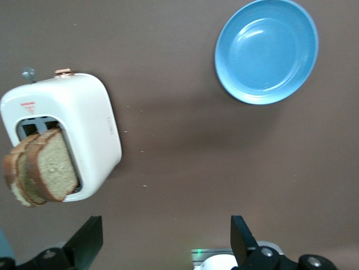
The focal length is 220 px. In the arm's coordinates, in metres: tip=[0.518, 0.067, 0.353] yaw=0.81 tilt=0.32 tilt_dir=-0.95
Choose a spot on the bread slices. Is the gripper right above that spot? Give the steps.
Bread slices: pixel (41, 168)
Spot straight below the gripper: (186, 103)
Error right in the image ≈ -0.206 m
Error up in the image ≈ -0.042 m
Image right, in the arm's axes = (cos(yaw), sin(yaw)) = (cos(0.81), sin(0.81)) = (0.689, 0.724)
Image up, in the arm's axes = (-sin(yaw), cos(yaw)) = (-0.724, 0.689)
Move = error right × image right + error up × image up = -0.206 × (0.689, 0.724) + (-0.042) × (-0.724, 0.689) = (-0.112, -0.178) m
Target = tip + move = (0.518, 0.067) + (-0.112, -0.178) = (0.406, -0.111) m
Length of the move = √((-0.112)² + (-0.178)²) = 0.210 m
Lined up (within 0.02 m)? 0.210 ≥ 0.02, so no
